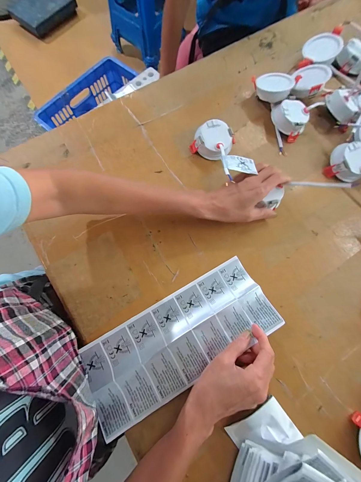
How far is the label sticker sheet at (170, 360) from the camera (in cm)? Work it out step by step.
Endpoints: (93, 397), (259, 285)
True size ≈ 30.2 cm
Apparent size = √((259 − 93)² + (397 − 285)²) = 200 px
Focal length ≈ 200 px
Depth = focal length × true size ÷ apparent size = 200 × 30.2 ÷ 200 = 30.2 cm
